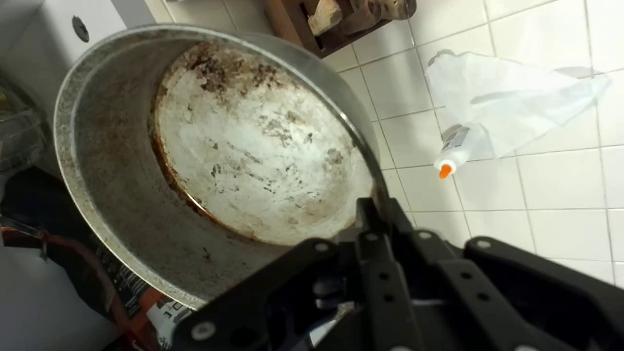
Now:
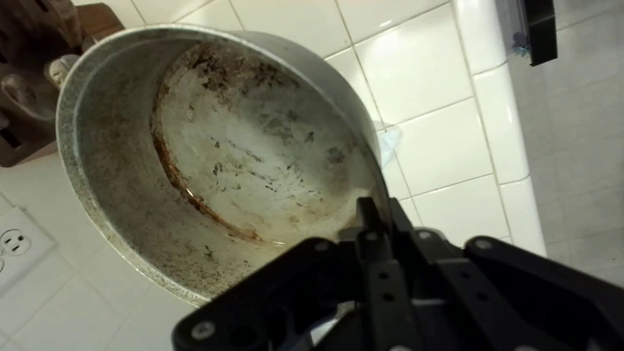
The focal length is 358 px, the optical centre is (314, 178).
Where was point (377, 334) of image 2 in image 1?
on the gripper
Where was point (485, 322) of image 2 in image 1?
on the gripper
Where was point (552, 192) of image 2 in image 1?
out of view
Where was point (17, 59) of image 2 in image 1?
out of view
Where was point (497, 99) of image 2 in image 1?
out of view
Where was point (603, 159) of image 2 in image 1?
out of view
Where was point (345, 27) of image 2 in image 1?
out of view
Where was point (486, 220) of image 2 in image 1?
out of view
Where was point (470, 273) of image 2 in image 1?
on the gripper
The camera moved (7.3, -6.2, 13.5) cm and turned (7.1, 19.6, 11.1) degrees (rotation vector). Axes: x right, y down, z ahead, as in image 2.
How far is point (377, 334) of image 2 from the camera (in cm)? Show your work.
Same point in image 1: it moves with the camera, so can't triangulate
Depth by eye ≈ 7.4 cm
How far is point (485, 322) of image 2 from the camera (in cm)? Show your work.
Same point in image 1: it moves with the camera, so can't triangulate
Depth by eye ≈ 7.8 cm
